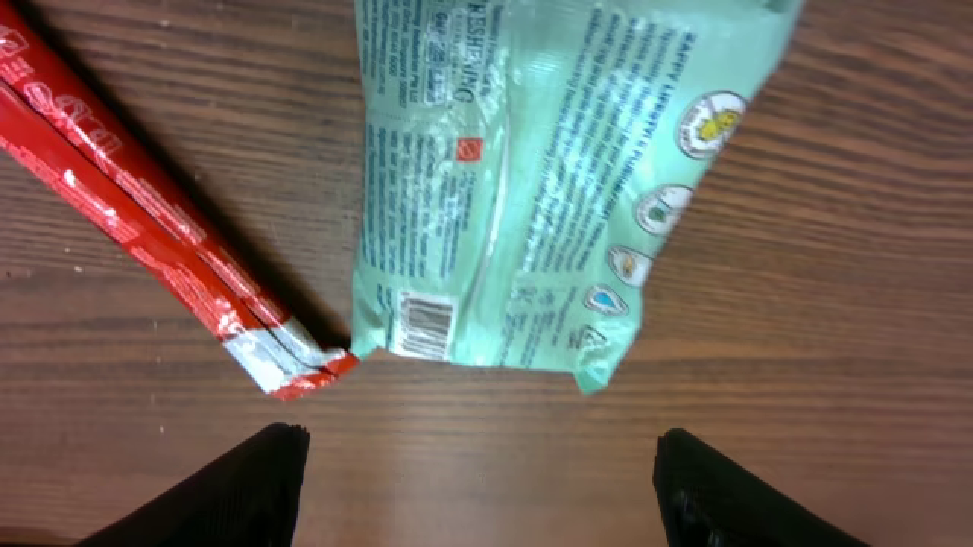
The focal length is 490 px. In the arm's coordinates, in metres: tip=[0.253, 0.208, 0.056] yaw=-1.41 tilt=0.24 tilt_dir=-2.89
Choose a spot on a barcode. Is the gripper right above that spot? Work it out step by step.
Barcode: at (423, 336)
Spot straight below the gripper: (479, 304)
Offset right in the picture ≈ -0.016 m
Offset up in the picture ≈ -0.015 m
Picture right, in the arm's axes = (cos(yaw), sin(yaw)) = (cos(-1.41), sin(-1.41)) = (0.160, -0.987)
Picture up, in the arm's axes = (-sin(yaw), cos(yaw)) = (0.987, 0.160)
Move = offset right · picture right + offset up · picture up = -0.016 · (0.160, -0.987) + (-0.015) · (0.987, 0.160) = (-0.017, 0.013) m
Target = tip + move = (0.253, 0.208) + (-0.017, 0.013) = (0.236, 0.221) m
Distance to move = √((-0.017)² + 0.013²) = 0.021 m
Lined up (within 0.02 m)? 0.021 ≥ 0.02, so no
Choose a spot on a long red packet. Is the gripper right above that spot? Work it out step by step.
Long red packet: at (66, 137)
Spot straight below the gripper: (479, 304)
Offset right in the picture ≈ -0.093 m
Offset up in the picture ≈ 0.041 m
Picture right, in the arm's axes = (cos(yaw), sin(yaw)) = (cos(-1.41), sin(-1.41)) = (0.160, -0.987)
Picture up, in the arm's axes = (-sin(yaw), cos(yaw)) = (0.987, 0.160)
Move = offset right · picture right + offset up · picture up = -0.093 · (0.160, -0.987) + 0.041 · (0.987, 0.160) = (0.026, 0.098) m
Target = tip + move = (0.253, 0.208) + (0.026, 0.098) = (0.279, 0.306) m
Distance to move = √(0.026² + 0.098²) = 0.101 m
Lined up (within 0.02 m)? 0.101 ≥ 0.02, so no
